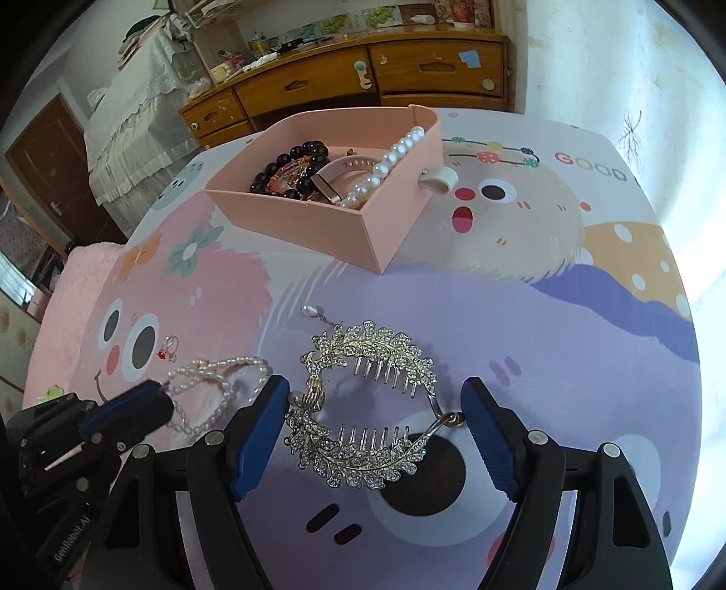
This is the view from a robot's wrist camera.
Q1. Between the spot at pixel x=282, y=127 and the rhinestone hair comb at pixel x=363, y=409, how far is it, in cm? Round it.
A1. 27 cm

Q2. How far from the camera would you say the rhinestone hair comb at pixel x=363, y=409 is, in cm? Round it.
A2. 13 cm

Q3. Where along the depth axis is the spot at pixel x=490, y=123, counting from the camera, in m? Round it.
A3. 0.23 m

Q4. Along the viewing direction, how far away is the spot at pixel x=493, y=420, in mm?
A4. 83 mm

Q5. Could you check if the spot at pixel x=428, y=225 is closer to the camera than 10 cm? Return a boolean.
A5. false

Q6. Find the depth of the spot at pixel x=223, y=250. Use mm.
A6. 216 mm

